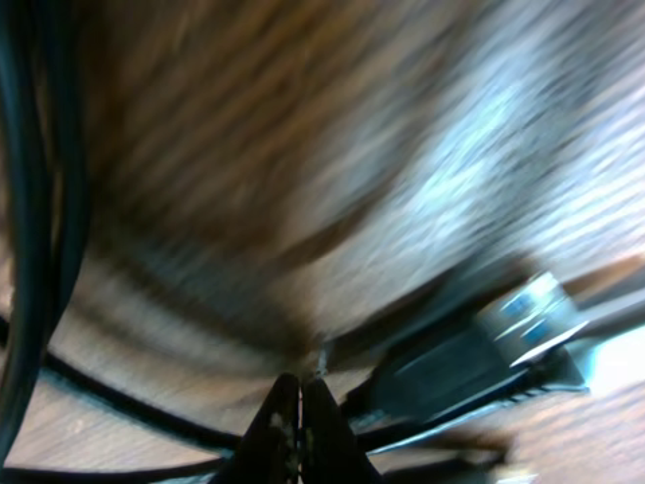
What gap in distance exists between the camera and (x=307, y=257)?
0.263 ft

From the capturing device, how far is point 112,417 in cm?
11.5

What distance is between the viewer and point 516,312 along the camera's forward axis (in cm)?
8.7

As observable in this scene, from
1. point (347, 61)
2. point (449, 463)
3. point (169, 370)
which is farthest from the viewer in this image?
point (449, 463)

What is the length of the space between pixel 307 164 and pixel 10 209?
5.1cm

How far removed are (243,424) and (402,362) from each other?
5.1cm

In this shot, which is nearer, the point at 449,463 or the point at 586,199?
the point at 586,199

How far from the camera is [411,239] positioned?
7.8 cm

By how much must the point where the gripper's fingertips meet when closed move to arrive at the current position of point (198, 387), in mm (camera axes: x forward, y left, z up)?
(12, 26, -2)

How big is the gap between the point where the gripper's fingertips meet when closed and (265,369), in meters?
0.012

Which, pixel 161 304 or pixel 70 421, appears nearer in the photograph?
pixel 161 304

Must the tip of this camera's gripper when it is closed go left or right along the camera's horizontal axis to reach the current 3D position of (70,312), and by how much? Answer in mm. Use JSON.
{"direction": "left", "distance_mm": 48}

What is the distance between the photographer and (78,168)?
67 mm

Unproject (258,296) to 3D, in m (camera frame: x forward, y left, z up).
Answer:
(0.087, 0.013, -0.011)

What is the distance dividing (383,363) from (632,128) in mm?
64

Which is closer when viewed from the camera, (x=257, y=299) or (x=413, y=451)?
(x=257, y=299)

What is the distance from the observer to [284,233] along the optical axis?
7.6 cm

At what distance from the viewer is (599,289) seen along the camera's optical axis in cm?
8.7

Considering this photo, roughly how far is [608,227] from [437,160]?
0.114 feet

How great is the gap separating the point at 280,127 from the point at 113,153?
0.026m

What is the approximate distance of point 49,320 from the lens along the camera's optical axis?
8.7 cm

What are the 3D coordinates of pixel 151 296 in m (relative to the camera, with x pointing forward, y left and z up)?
(0.086, 0.034, -0.011)

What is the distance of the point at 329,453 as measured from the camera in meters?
0.061

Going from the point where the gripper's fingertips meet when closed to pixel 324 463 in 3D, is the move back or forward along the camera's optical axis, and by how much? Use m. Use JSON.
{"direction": "back", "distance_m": 0.036}

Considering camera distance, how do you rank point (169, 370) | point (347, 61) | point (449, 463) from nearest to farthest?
point (347, 61)
point (169, 370)
point (449, 463)

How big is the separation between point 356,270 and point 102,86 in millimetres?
51

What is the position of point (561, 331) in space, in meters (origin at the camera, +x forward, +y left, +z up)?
(0.090, -0.048, -0.018)
